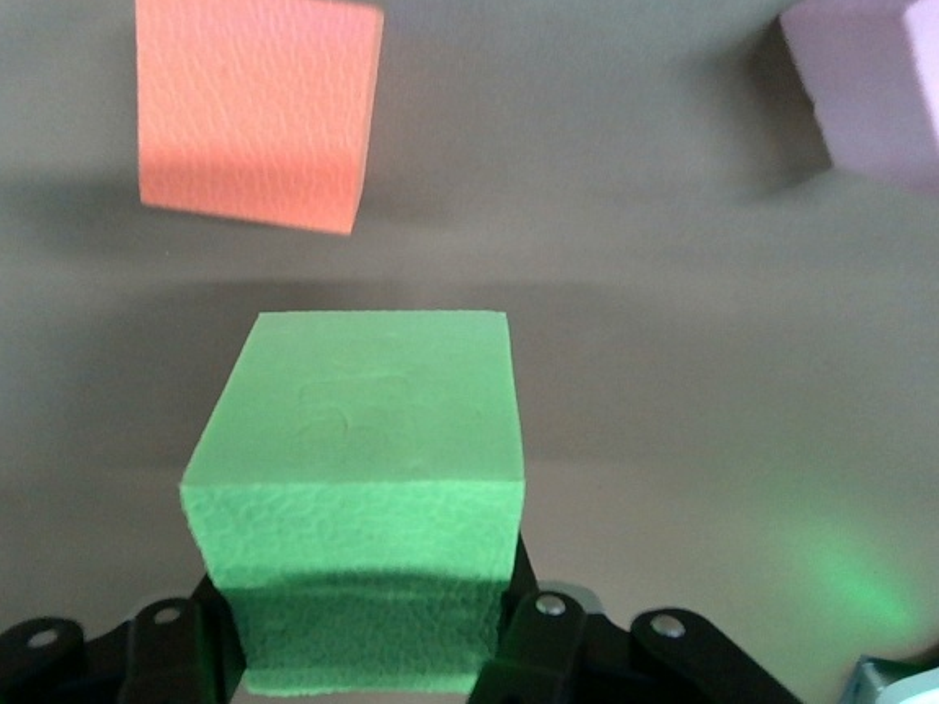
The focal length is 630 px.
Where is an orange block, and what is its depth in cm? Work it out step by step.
Pixel: (257, 120)
Opposite edges: (137, 85), (371, 120)
Size in pixels = sqrt((371 - 137)^2 + (120 - 85)^2) = 237 px
True size ≈ 6.0 cm
Depth = focal length * true size / size in pixels = 630 * 6.0 / 237 = 15.9 cm
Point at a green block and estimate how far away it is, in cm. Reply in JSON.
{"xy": [360, 484], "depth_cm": 10.8}
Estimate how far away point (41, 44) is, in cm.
21.4
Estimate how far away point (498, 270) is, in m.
0.248
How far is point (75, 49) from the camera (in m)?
0.215
